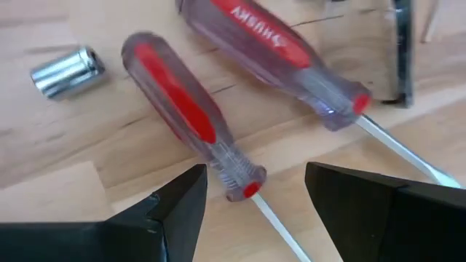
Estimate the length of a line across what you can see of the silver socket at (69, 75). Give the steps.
Real size ≈ 1.7 cm
Edge pixels: (61, 57), (77, 93)
Apparent size = √((77 − 61)² + (93 − 57)²) = 39 px
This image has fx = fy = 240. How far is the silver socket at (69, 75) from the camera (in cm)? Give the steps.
Distance = focal length × real size ÷ apparent size = 240 × 1.7 ÷ 39 = 10.5 cm
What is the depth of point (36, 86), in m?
0.112
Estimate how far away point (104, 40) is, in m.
0.116
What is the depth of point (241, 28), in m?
0.104
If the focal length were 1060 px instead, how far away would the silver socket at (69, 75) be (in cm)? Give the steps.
Distance = focal length × real size ÷ apparent size = 1060 × 1.7 ÷ 39 = 46.2 cm
